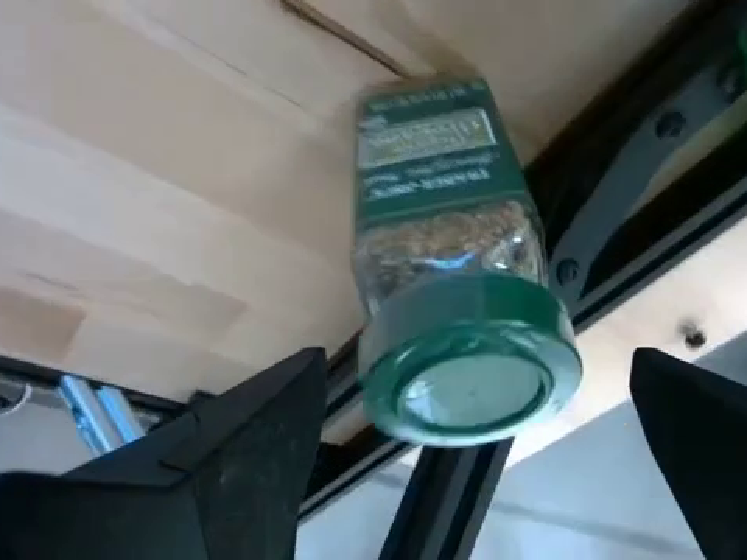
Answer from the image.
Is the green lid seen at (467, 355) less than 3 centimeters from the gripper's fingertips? Yep.
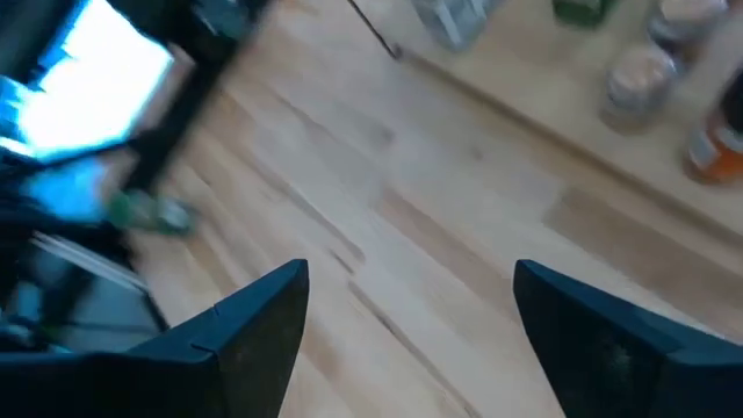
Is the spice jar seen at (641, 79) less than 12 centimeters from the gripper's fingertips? Nope.
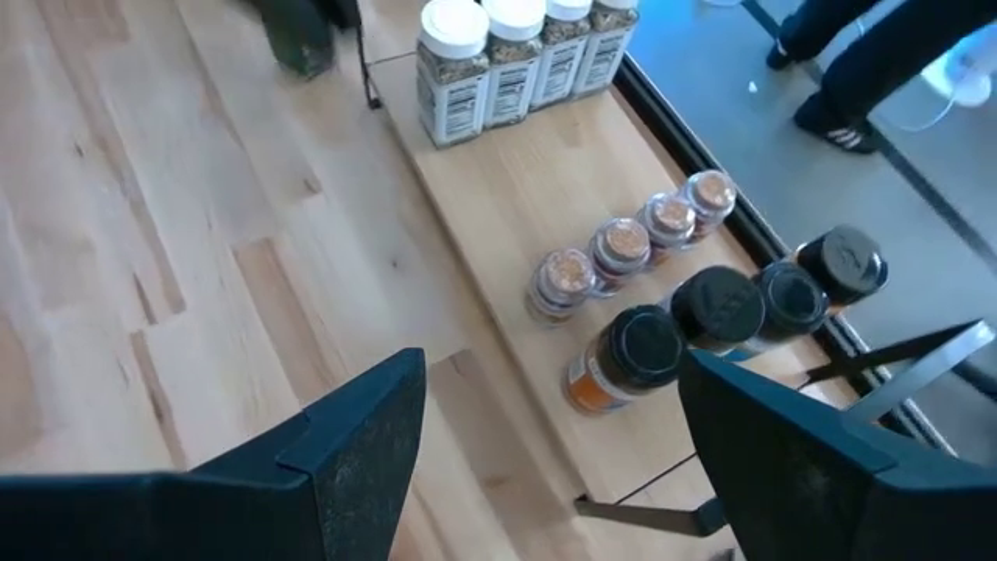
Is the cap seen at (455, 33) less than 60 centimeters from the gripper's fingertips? Yep.
